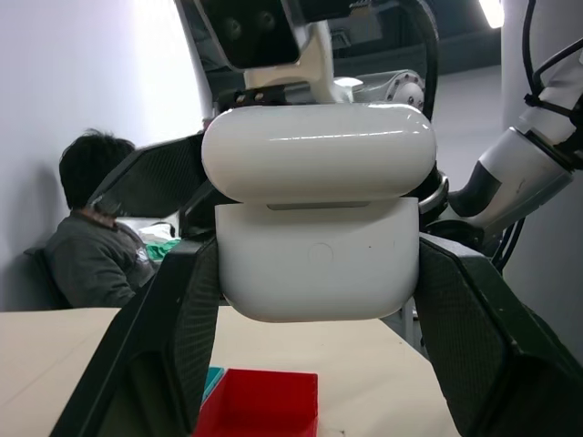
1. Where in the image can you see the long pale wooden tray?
No long pale wooden tray in view, so I can't say.
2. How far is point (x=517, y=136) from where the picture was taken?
11.5 inches
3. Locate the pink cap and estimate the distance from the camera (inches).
This image doesn't seem to have a pink cap in it.
